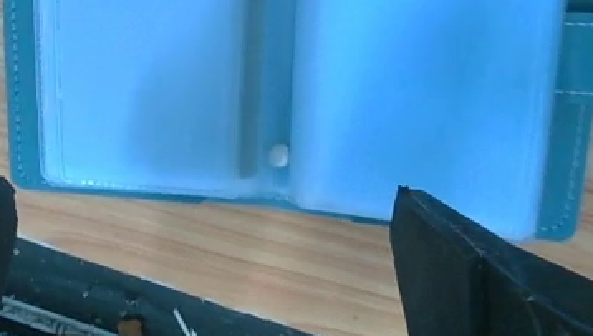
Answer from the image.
Determine the distance from pixel (376, 136) to pixel (58, 80). Report lengths in m.
=> 0.087
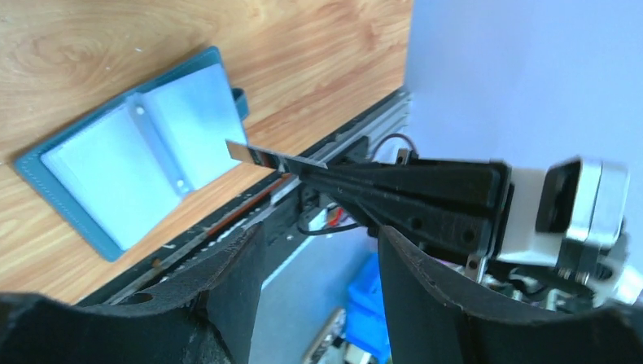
Determine the distance from pixel (229, 348) to pixel (254, 264). Report lengths in m.
=> 0.035
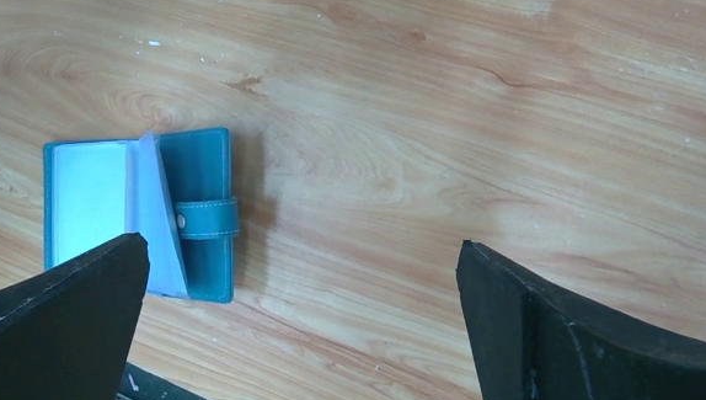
Determine the distance from pixel (266, 374) to pixel (502, 222). Report lengths in m.
=> 0.173
